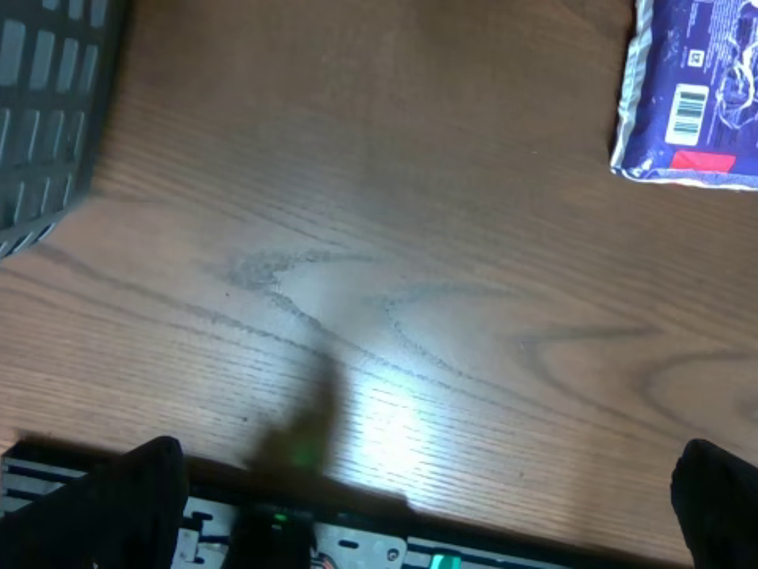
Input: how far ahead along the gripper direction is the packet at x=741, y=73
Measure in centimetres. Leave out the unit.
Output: 24.2
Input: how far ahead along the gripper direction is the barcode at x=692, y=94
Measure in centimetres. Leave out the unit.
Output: 24.0
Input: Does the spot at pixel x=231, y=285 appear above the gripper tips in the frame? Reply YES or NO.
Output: YES
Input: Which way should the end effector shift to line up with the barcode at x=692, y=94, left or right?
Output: right
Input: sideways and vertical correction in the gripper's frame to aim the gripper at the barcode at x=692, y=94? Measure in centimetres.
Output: 15.3 to the right / 4.3 up
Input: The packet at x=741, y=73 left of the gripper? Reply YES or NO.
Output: NO
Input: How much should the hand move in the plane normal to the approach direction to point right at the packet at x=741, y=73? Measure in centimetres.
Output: 17.9 to the right / 5.4 up
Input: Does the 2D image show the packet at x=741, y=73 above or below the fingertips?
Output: above
